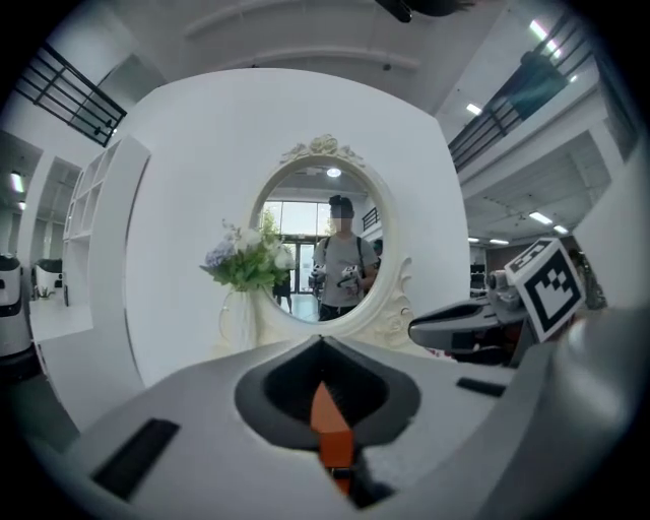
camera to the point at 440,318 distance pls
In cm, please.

I'd estimate 17.0 cm.

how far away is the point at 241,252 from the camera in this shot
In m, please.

About 0.340 m.

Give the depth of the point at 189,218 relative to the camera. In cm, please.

The point at 189,218 sits about 52.0 cm away.

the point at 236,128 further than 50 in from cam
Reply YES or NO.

NO

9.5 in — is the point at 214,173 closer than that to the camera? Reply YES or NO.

NO

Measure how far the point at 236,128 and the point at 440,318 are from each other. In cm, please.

approx 96.2 cm

